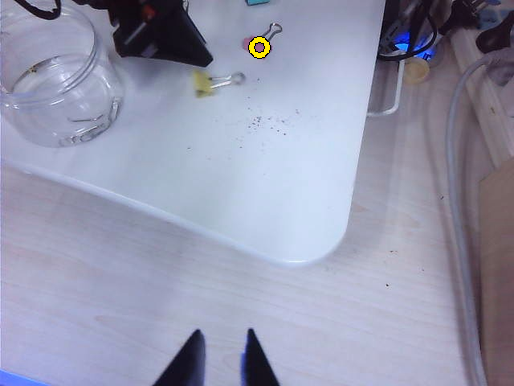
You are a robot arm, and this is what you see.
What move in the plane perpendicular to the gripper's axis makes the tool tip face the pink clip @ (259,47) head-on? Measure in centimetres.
right by 0.0 cm; up by 1.4 cm
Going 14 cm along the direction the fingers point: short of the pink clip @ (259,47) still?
yes
